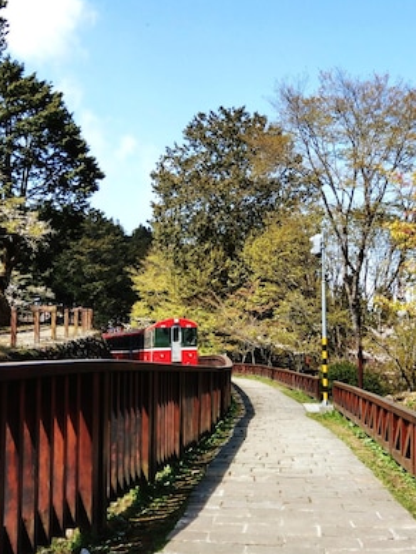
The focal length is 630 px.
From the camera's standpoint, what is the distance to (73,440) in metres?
3.87

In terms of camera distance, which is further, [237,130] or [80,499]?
[237,130]

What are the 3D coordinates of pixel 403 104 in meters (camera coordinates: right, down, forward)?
(6.29, -5.53, 20.03)

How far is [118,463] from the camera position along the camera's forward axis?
4811 millimetres

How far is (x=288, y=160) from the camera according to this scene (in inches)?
902

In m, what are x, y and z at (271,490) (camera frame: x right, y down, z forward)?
(0.62, 2.10, 6.20)

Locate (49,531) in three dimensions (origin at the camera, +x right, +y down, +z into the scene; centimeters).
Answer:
(-86, 139, 347)

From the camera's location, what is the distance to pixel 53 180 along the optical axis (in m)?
40.9

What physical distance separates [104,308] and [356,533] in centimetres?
4559

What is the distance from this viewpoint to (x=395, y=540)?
14.9ft

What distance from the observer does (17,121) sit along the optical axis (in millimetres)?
38375

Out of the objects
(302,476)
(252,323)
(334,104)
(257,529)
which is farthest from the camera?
(252,323)

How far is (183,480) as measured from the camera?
6653mm

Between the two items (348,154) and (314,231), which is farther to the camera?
(314,231)

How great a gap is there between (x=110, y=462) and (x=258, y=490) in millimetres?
2161

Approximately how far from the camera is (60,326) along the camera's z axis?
27.8 metres

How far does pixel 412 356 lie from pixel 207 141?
2836 centimetres

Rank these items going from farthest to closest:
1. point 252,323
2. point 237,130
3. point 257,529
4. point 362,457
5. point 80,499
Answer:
1. point 237,130
2. point 252,323
3. point 362,457
4. point 257,529
5. point 80,499

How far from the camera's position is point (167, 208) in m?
41.8

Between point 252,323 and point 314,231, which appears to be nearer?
point 314,231

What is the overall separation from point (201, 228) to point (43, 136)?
11315 millimetres

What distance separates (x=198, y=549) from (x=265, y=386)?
2499cm

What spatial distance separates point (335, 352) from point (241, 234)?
14920 millimetres
